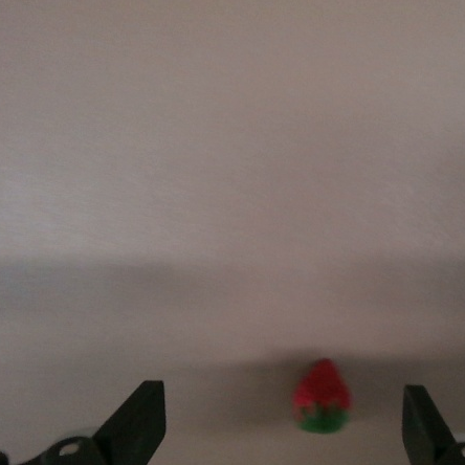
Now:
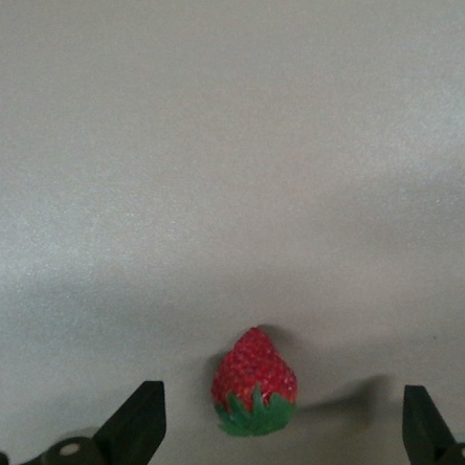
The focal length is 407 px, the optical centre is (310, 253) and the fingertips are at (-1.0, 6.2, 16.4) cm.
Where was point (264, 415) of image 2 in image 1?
[327, 420]
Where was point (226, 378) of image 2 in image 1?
[302, 392]
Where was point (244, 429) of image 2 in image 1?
[313, 428]
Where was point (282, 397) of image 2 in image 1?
[341, 407]
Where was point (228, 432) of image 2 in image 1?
[303, 428]
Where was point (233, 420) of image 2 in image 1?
[306, 422]
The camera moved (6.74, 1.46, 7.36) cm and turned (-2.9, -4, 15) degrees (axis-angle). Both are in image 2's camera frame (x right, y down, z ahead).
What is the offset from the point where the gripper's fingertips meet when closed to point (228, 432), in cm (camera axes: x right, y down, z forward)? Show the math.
Match in image 1: (303, 428)
Lens distortion: small
Corrected for the turn = (303, 428) rotated by (2.9, 4, -15) degrees = (373, 397)
Disparity in x = 373 - 228 = 145 px
Pixels from centre = 373 - 310 = 63 px
Depth = (focal length * move right - pixels from centre * move ahead) / disparity = (407 * 6.74 - 63 * 7.36) / 145 = (2743.18 - 463.68) / 145 = 2279.5 / 145 = 15.7 cm
Right of the camera = (x - centre x) * depth / focal length = (228 - 310) * 15.7 / 407 = -3.2 cm
Down from the camera = (y - centre y) * depth / focal length = (432 - 253) * 15.7 / 407 = 6.9 cm
From the fingertips = (right, down, depth) - fingertips = (-3.2, 6.9, 15.7) - (-1.0, 6.2, 16.4) = (-2.2, 0.7, -0.7) cm
If I closed now, would that point be between the fingertips? maybe
